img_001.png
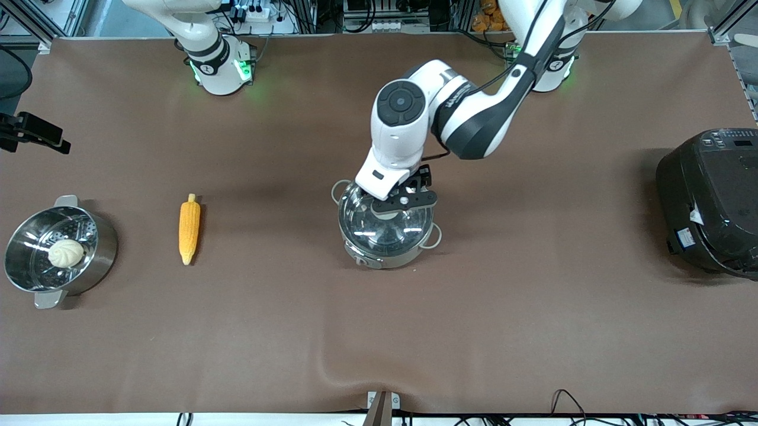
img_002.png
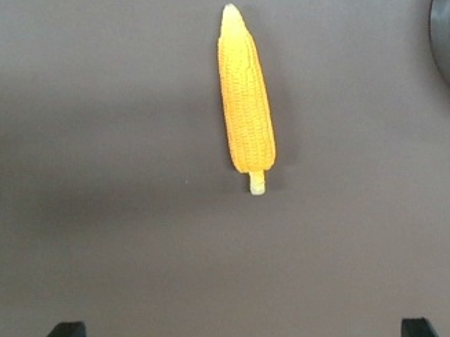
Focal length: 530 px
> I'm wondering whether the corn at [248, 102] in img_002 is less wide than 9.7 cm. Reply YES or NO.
YES
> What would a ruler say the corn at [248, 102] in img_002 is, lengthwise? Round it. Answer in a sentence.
The true length of the corn at [248, 102] in img_002, not its pixel size, is 21 cm.
